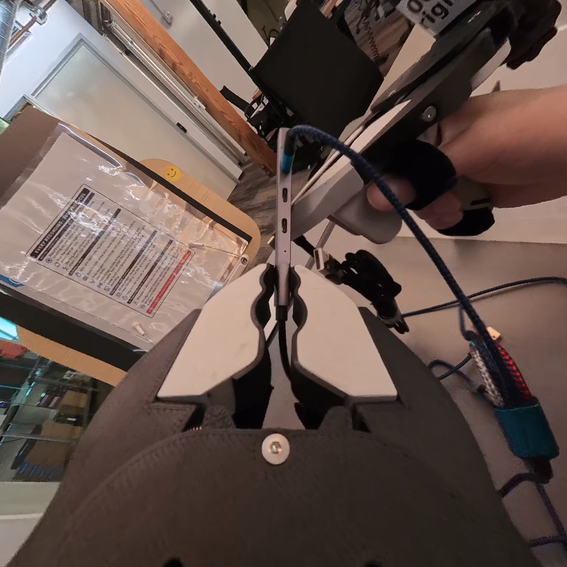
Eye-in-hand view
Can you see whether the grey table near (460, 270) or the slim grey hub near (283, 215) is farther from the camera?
grey table
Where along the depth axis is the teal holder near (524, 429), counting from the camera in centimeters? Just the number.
11.5
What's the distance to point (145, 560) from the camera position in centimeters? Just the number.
3.7
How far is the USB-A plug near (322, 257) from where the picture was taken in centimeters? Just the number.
13.8
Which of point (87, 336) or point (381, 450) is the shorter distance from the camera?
point (381, 450)
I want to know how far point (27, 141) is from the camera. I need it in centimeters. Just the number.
37.2
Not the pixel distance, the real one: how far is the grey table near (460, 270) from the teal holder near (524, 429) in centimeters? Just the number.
22.7
